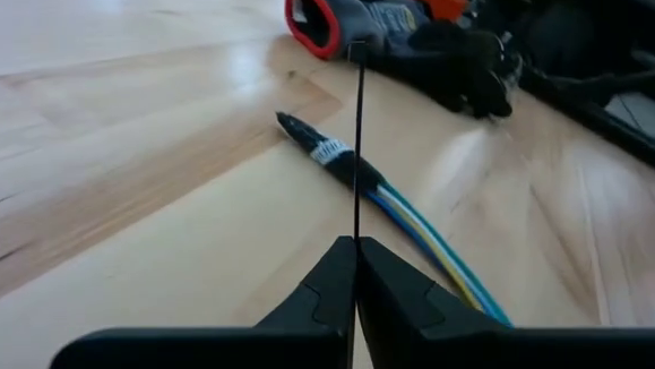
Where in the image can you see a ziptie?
(359, 151)

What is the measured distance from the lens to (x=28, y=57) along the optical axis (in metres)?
0.149

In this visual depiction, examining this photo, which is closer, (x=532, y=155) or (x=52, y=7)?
(x=52, y=7)

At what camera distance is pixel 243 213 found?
0.448 feet

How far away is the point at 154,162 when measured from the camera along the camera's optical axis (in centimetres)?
13.7

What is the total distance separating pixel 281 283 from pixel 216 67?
5.27 inches

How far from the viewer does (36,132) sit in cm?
12.5

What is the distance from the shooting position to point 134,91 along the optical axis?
6.32 inches

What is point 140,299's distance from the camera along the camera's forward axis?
0.100 metres

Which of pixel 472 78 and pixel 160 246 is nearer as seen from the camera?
pixel 160 246

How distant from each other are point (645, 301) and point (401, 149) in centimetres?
15.9

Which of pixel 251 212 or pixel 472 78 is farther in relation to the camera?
pixel 472 78

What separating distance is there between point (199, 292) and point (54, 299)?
1.42 inches

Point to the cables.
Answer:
[433, 247]

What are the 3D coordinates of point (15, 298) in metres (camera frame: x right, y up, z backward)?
(-0.077, -0.028, -0.089)

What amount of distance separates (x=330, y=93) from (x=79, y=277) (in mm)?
172

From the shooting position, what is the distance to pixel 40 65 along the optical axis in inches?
5.84

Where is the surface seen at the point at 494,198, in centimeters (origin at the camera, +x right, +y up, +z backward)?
(10.0, -0.9, -22.0)

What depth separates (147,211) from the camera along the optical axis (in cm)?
12.1
